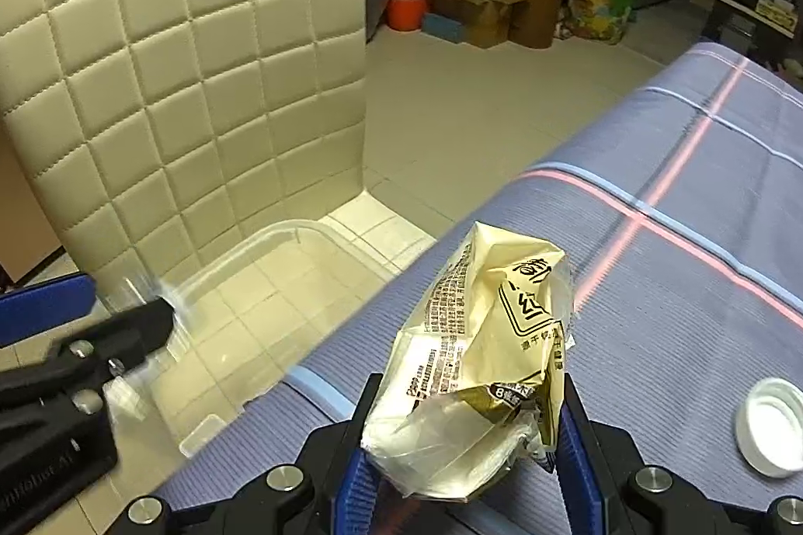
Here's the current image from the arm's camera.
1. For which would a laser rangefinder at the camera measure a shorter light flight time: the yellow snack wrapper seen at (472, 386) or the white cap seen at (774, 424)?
The yellow snack wrapper
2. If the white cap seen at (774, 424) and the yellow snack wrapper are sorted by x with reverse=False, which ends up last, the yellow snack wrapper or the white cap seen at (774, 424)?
The white cap
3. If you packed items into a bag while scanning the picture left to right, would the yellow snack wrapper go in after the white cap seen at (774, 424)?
No
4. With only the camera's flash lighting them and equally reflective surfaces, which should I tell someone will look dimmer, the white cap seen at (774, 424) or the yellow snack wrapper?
The white cap
